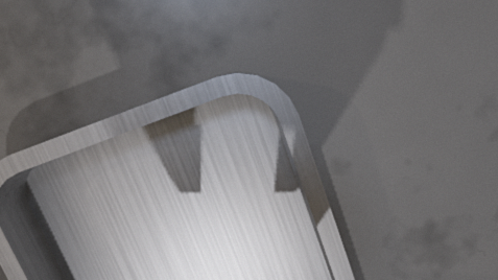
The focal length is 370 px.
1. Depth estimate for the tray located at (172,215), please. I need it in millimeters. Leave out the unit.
137
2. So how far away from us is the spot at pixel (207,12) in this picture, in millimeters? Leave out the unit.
127
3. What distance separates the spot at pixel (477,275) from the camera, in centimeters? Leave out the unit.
15.1
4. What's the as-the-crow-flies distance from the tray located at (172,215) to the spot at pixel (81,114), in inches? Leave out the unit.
2.0
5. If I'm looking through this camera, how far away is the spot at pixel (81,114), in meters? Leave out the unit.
0.132
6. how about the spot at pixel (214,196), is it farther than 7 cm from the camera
yes
